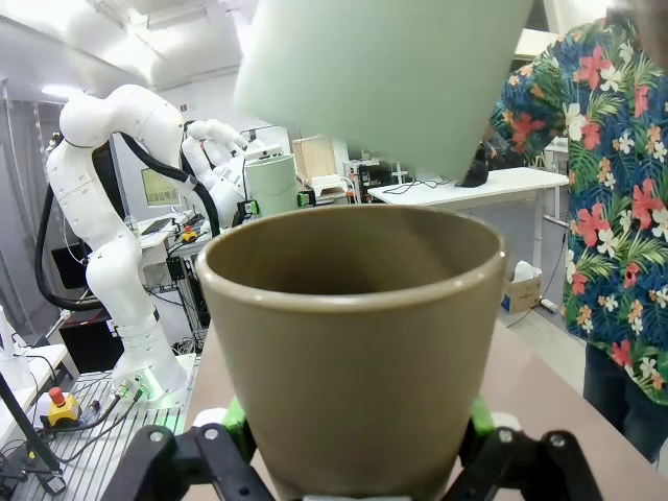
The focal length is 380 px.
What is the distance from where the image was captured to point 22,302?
2.919 metres

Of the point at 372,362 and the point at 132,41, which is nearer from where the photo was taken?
the point at 372,362

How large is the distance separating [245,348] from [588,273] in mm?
623

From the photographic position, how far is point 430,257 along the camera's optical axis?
114 mm

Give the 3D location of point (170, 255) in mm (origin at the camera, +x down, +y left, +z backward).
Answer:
(-72, 1045, -2234)

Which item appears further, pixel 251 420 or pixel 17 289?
pixel 17 289

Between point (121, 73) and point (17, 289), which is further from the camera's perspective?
point (121, 73)

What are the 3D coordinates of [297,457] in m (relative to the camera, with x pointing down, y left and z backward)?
(0.045, 0.009, -0.081)

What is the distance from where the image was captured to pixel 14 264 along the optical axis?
286.1 cm

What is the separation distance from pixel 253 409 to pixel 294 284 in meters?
0.048

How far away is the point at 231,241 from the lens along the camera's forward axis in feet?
0.331

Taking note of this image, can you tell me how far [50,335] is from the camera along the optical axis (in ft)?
10.158

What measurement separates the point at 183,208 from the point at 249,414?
3.254 meters

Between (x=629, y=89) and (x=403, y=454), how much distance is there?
0.558 metres

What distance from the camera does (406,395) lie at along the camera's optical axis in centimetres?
6.9

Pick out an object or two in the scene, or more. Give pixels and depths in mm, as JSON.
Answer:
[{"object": "tan-brown cup", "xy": [355, 334], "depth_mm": 62}]

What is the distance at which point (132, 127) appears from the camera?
0.698 meters

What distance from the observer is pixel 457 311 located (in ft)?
0.213
